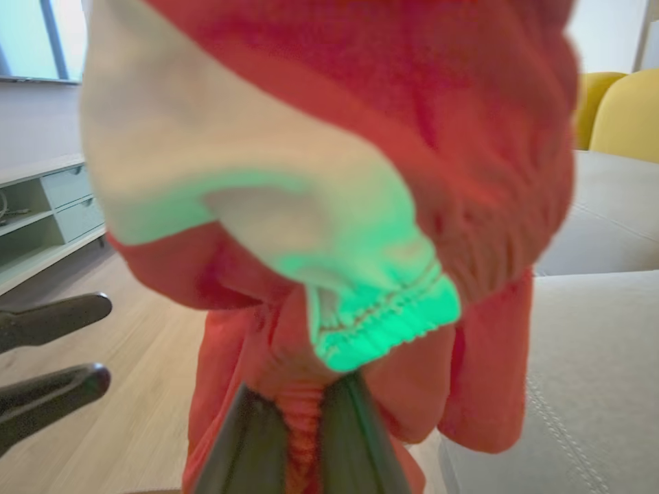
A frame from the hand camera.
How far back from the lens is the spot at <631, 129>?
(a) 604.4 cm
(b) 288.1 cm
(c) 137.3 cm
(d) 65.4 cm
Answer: c
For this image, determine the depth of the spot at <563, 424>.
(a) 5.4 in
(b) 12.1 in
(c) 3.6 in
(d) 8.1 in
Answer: b
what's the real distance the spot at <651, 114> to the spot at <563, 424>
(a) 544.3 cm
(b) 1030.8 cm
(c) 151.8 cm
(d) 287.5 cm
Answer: c
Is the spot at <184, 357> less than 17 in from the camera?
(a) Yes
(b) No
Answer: b
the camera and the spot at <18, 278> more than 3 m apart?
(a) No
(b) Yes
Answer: a
